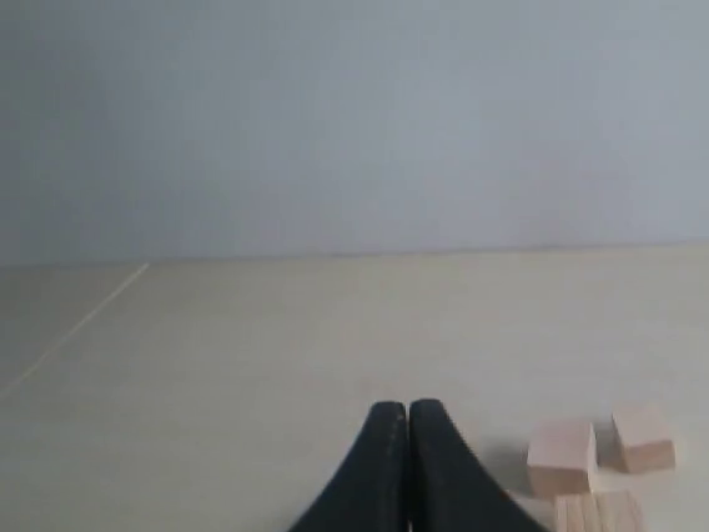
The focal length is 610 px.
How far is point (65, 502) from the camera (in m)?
0.706
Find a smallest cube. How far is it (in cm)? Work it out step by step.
Position in the image: (562, 455)
Opposite edges: (526, 461), (596, 455)
Span in pixels = sqrt((596 - 526)**2 + (461 - 455)**2) = 70 px
Actual span ~ 5.6 cm
Depth = focal length * actual span / span in pixels = 610 * 5.6 / 70 = 48.8 cm
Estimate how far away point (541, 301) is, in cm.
75.3
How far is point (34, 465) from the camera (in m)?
0.777
